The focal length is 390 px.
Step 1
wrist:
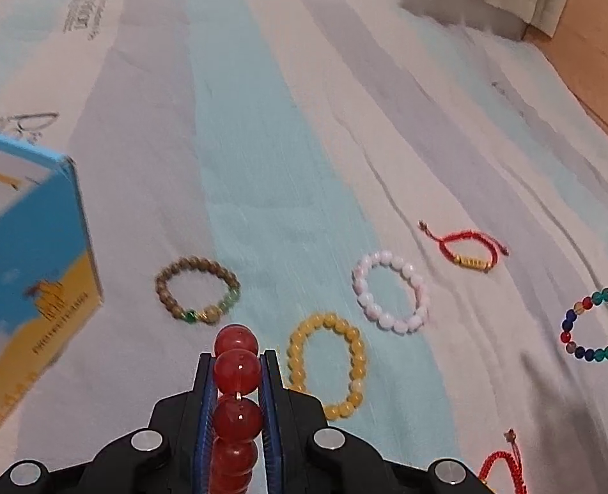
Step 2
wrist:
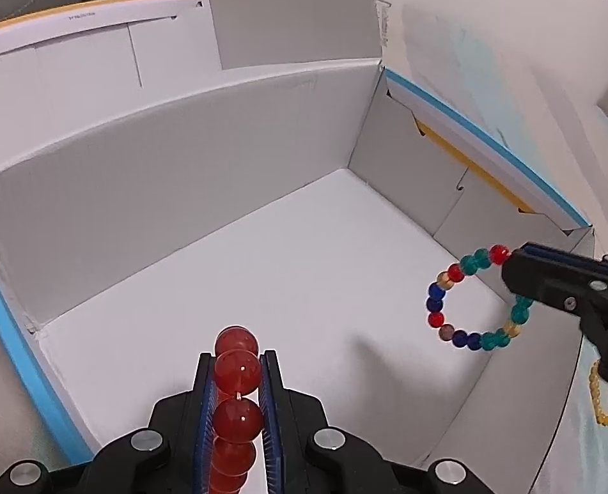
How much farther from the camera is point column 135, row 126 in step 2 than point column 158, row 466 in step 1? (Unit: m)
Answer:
0.111
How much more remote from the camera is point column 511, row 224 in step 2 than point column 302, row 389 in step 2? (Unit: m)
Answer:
0.076
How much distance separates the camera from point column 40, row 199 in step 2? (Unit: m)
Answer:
0.153
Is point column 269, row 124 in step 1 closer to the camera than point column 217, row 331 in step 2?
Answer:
no
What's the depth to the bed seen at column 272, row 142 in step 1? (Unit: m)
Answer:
0.448
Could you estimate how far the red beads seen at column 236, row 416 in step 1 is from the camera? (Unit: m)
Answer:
0.099
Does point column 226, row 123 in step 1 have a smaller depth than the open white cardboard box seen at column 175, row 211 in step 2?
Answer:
no
